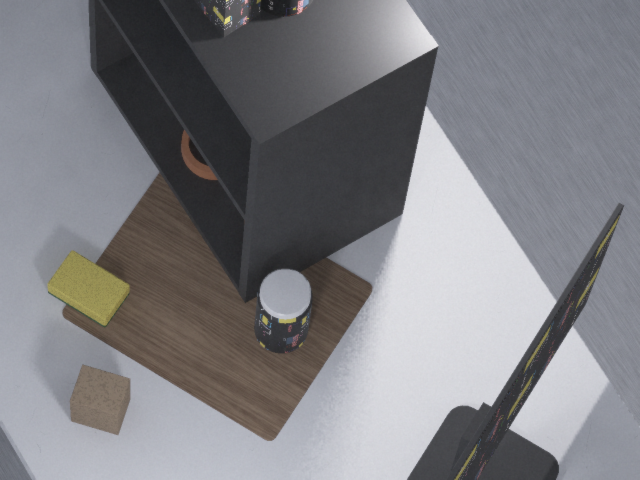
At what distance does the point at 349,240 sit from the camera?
13.340 ft

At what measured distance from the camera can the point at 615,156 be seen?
5157 mm

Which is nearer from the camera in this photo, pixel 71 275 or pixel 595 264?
pixel 595 264

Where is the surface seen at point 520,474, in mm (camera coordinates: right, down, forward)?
(269, 315, 3960)

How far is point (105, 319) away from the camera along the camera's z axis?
13.078 ft

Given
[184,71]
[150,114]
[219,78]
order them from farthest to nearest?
[150,114], [184,71], [219,78]

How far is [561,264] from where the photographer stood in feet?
16.646

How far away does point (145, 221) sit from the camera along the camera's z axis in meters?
4.076

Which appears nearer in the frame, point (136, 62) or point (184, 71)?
point (184, 71)

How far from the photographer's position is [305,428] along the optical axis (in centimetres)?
397.8

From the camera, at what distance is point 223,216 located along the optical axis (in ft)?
13.344

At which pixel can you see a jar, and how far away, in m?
(283, 311), 3.884 m

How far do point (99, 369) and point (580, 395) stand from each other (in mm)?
658

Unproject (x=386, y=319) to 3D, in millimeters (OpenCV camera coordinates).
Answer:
(91, 109, 4044)

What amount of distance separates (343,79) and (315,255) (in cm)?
50.2

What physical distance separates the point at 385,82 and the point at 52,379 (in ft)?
2.271

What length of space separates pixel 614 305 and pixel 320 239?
1180 millimetres

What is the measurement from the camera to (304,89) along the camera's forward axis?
3.577 meters
